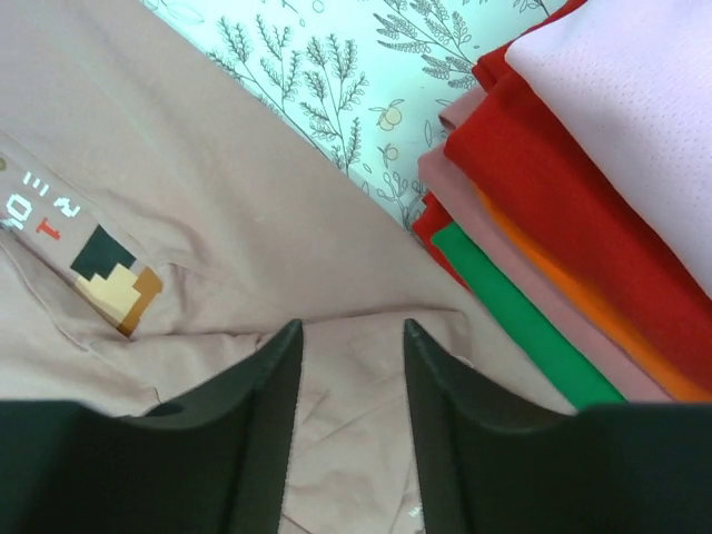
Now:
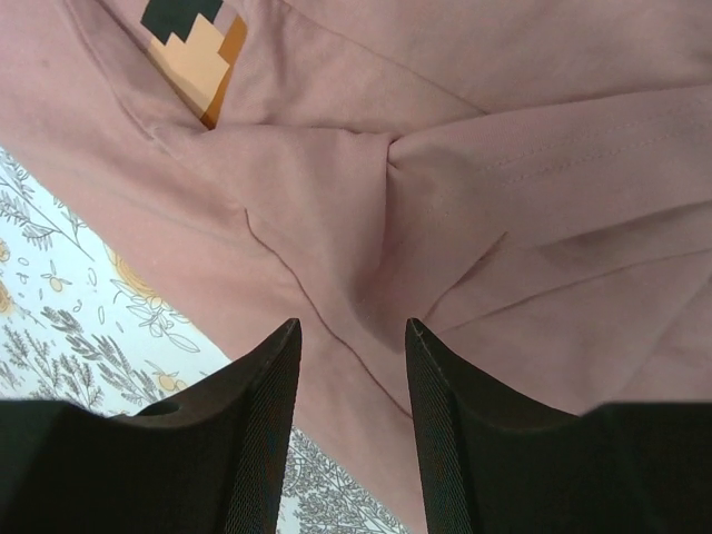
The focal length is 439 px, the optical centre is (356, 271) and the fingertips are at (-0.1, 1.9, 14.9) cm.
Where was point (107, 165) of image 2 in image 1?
[33, 366]
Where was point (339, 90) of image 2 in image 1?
[221, 311]
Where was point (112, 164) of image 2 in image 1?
[39, 365]
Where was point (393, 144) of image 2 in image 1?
[258, 341]
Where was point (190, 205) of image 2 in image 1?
[109, 390]
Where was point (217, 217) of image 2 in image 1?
[131, 395]
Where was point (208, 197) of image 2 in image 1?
[123, 382]
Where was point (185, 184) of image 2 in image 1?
[105, 375]
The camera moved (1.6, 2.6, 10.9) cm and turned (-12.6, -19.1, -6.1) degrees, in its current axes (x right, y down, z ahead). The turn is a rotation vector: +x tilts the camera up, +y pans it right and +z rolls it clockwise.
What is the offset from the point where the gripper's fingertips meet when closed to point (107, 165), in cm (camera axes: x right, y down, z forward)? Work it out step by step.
In image 1: (33, 366)
Lens distortion: small
With the camera's turn undone = (33, 366) rotated by (12.6, 19.1, 6.1) degrees = (221, 239)
Disparity in x = 221 - 107 = 114 px
Pixels from centre = 221 - 356 = -135 px
Depth = (focal length · move right - pixels from centre · move ahead) / disparity = (439 · 1.6 - (-135) · 10.9) / 114 = (702.4 - (-1471.5)) / 114 = 2173.9 / 114 = 19.1 cm
Right of the camera ≈ -11.0 cm
Down from the camera ≈ -4.7 cm
From the fingertips = (right, down, depth) - fingertips = (-11.0, -4.7, 19.1) - (-0.1, 1.9, 14.9) = (-10.9, -6.6, 4.2) cm
Between the fingers? no
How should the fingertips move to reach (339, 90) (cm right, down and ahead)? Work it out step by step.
In image 1: (221, 311)
Lens distortion: small
With the camera's turn undone = (221, 311) rotated by (12.6, 19.1, 6.1) degrees = (373, 207)
Disparity in y = 207 - 90 = 117 px
Pixels from centre = 207 - 271 = -64 px
Depth = (focal length · move down - pixels from centre · move ahead) / disparity = (439 · 2.6 - (-64) · 10.9) / 117 = (1141.4 - (-697.6)) / 117 = 1839 / 117 = 15.7 cm
Right of the camera = (x - centre x) · depth / focal length = (339 - 356) · 15.7 / 439 = -0.6 cm
Down from the camera = (y - centre y) · depth / focal length = (90 - 271) · 15.7 / 439 = -6.5 cm
From the fingertips = (right, down, depth) - fingertips = (-0.6, -6.5, 15.7) - (-0.1, 1.9, 14.9) = (-0.5, -8.4, 0.8) cm
Between the fingers? no
